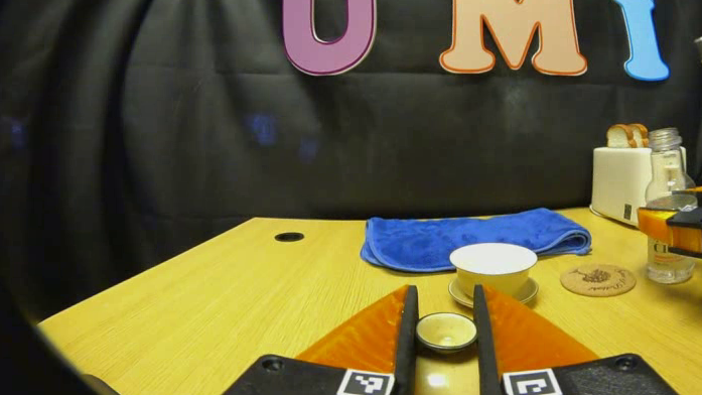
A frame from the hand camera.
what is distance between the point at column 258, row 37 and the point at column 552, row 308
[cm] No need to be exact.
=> About 76 cm, straight-line.
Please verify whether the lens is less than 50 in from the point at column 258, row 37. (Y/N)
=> Y.
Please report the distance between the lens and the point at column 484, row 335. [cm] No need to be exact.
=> I'd estimate 11 cm.
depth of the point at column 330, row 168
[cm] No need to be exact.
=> Roughly 67 cm.
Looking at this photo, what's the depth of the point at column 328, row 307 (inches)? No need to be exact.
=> It's 13 in away.
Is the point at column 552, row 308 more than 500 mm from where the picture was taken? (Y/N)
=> N.
